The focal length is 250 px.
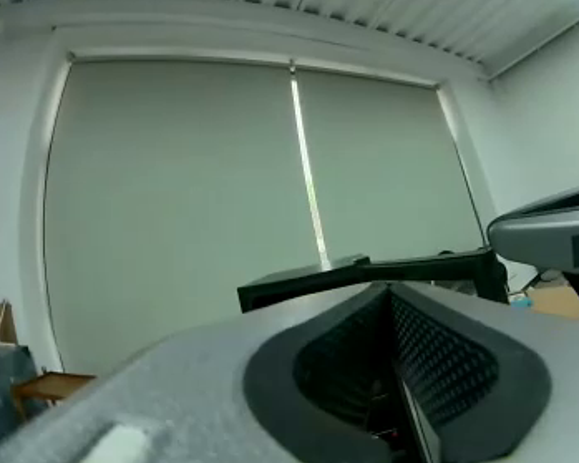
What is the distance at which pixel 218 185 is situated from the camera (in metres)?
1.65

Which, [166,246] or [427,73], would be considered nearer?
[166,246]

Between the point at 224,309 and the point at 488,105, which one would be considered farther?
the point at 488,105

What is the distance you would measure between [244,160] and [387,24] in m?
1.82

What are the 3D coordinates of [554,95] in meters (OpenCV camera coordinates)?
(2.978, -1.440, 1.498)

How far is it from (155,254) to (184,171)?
1.705ft

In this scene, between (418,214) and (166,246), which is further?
(418,214)

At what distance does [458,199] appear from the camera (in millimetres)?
2104

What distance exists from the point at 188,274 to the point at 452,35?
319.6 centimetres

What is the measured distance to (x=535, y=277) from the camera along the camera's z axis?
1979mm

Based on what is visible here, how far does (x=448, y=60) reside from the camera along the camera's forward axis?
78.56 inches

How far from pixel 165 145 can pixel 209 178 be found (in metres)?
0.37

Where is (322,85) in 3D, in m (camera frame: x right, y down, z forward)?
(0.220, -1.227, 1.900)

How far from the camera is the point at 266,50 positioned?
1694 mm

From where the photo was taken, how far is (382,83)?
6.753 ft

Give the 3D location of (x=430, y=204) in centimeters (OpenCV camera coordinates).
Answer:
(124.6, -19.6, 201.0)

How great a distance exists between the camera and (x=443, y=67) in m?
2.00

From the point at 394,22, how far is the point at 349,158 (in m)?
1.43

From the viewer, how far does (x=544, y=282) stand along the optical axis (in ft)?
6.16

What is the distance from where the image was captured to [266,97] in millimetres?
1777

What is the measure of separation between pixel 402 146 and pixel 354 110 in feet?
1.86
